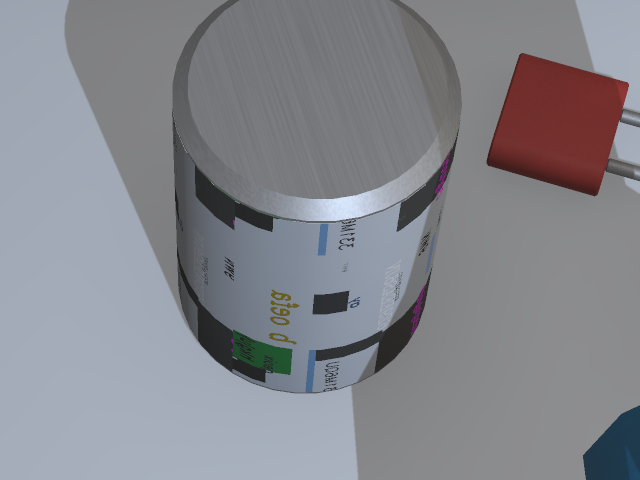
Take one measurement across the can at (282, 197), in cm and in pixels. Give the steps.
Actual span ≈ 7.2 cm
Endpoints: (175, 197), (445, 197)
Span in pixels = 445 - 175 = 270 px
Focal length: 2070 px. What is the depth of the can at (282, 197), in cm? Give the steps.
Distance from the camera = focal length × actual span / span in pixels = 2070 × 7.2 / 270 = 55.2 cm
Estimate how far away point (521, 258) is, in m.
0.628
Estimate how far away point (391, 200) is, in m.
0.512
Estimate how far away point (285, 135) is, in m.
0.516
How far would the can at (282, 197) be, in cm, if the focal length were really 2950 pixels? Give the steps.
Distance from the camera = focal length × actual span / span in pixels = 2950 × 7.2 / 270 = 78.7 cm
